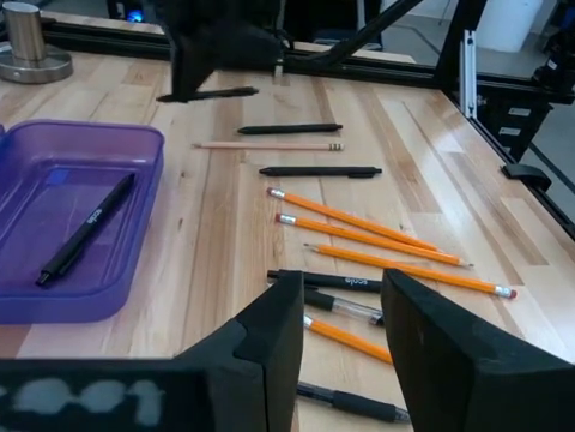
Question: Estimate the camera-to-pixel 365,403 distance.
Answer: That's 9.3 in.

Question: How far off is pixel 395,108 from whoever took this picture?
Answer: 24.3 in from the camera.

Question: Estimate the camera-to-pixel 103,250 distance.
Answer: 12.4 in, roughly.

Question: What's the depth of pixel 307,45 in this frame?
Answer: Roughly 29.2 in.

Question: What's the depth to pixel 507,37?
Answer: The depth is 136.4 in.

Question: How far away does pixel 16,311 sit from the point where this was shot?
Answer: 9.8 in from the camera.

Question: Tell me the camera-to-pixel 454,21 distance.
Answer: I'd say 25.2 in.

